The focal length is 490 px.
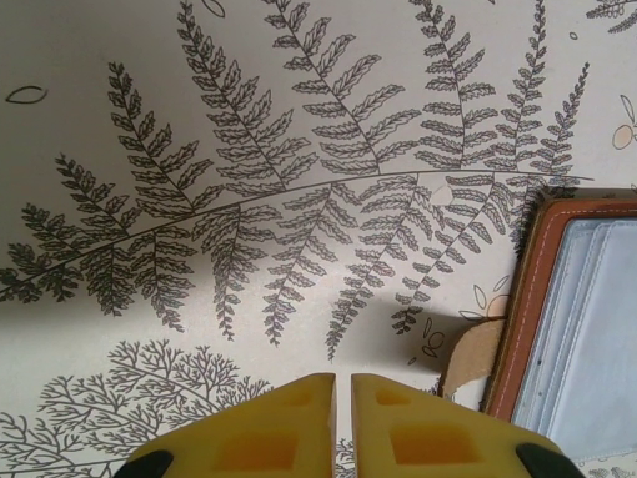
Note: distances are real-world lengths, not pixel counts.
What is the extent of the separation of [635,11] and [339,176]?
101 millimetres

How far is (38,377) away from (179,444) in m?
0.063

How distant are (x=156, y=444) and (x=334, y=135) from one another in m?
0.076

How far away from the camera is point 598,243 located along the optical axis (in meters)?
0.149

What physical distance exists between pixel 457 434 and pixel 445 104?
0.083 m

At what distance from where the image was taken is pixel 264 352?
0.131m

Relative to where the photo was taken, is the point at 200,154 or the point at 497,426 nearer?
the point at 497,426

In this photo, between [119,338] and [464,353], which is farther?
[464,353]

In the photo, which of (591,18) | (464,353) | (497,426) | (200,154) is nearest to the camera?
(497,426)

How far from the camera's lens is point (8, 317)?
0.105 meters

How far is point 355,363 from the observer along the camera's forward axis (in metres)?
0.143

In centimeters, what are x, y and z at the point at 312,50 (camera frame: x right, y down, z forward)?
(-0.1, -4.2, 10.6)

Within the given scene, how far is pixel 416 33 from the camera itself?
0.113 meters

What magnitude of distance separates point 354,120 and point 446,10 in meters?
0.035

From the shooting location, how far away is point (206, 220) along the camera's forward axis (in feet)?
0.367

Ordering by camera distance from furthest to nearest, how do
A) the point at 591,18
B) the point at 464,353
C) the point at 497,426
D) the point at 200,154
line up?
the point at 464,353, the point at 591,18, the point at 200,154, the point at 497,426

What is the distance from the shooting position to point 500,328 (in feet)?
0.519

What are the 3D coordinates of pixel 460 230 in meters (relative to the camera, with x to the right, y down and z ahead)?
(0.041, -0.003, 0.139)

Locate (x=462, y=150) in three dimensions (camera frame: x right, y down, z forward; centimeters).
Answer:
(3.9, -2.4, 12.9)

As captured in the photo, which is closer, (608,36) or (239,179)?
(239,179)

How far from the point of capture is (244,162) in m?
0.110

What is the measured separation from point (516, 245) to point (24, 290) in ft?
0.432

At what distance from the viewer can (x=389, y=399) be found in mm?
80
